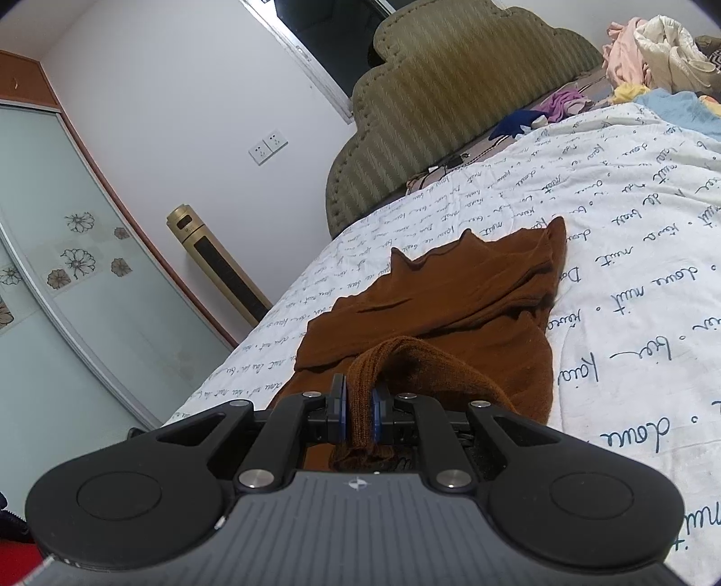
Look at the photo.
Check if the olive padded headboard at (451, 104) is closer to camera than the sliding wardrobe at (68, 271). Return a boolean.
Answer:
false
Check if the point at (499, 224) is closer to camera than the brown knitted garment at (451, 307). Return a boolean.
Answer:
false
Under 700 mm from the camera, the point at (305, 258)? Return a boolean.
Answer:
false
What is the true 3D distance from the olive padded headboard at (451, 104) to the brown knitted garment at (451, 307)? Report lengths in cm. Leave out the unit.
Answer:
142.5
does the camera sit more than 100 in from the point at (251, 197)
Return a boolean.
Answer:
false
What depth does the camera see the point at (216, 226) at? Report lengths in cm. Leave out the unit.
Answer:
149.5
